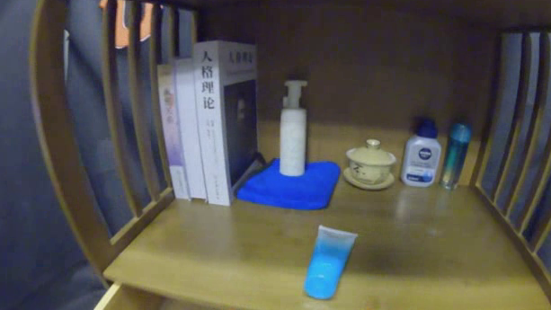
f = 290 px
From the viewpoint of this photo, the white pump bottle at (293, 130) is 0.486 metres away.
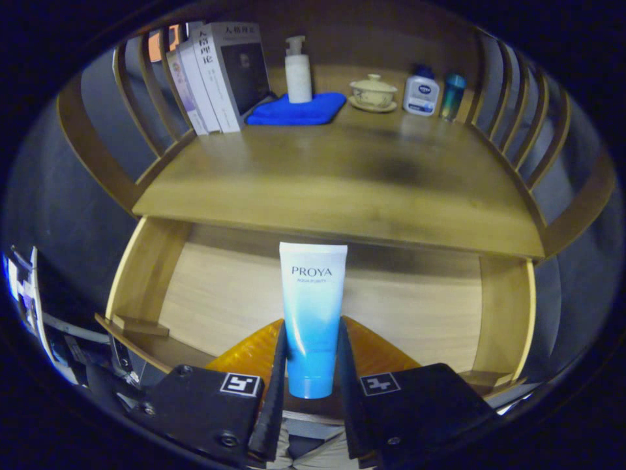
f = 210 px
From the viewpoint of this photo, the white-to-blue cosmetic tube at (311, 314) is 0.119 metres away.
